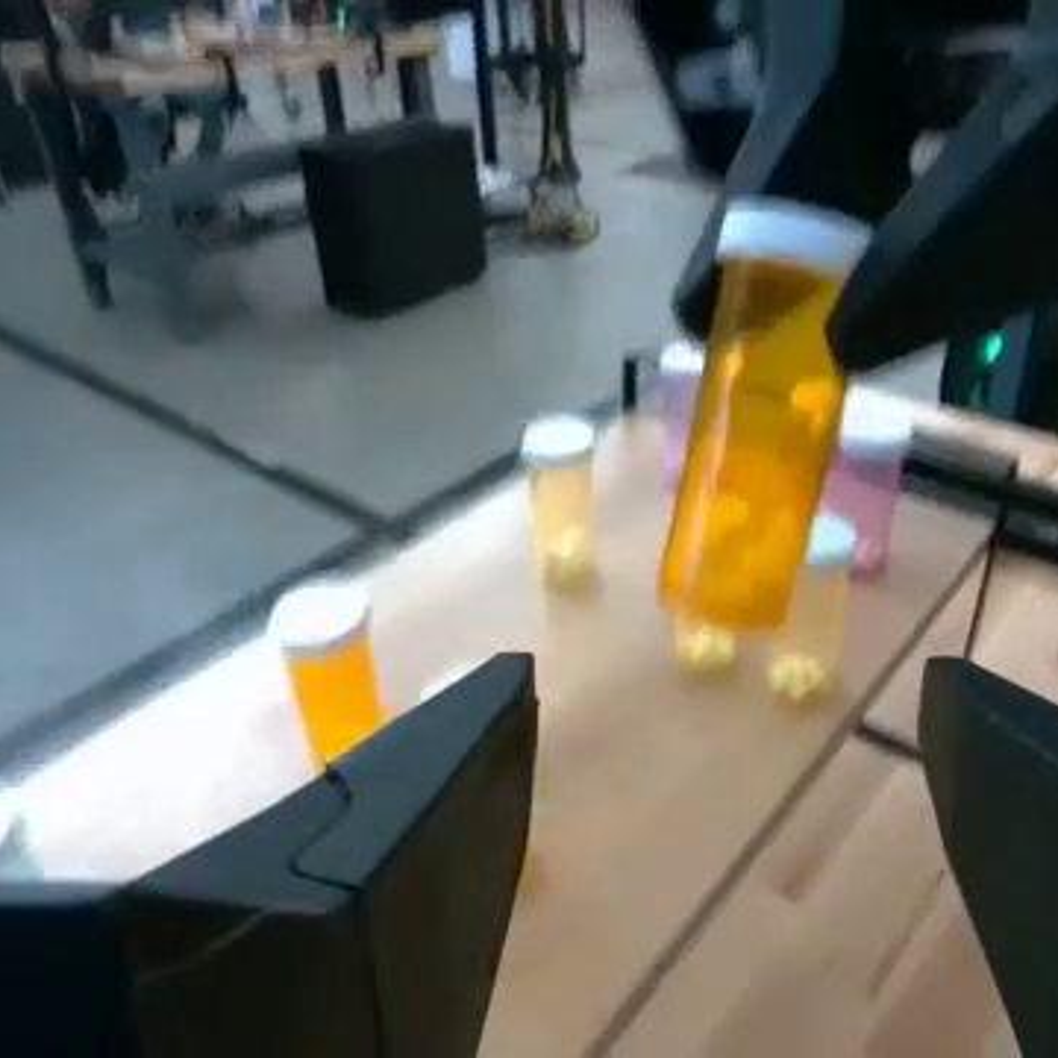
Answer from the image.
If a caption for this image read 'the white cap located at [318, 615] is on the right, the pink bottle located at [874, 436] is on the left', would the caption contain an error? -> Yes.
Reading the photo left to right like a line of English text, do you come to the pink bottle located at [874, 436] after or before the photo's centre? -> After.
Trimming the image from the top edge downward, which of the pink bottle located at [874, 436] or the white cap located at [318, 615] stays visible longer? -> The white cap.
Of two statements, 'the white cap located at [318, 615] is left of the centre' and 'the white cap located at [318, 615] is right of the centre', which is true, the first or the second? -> The first.
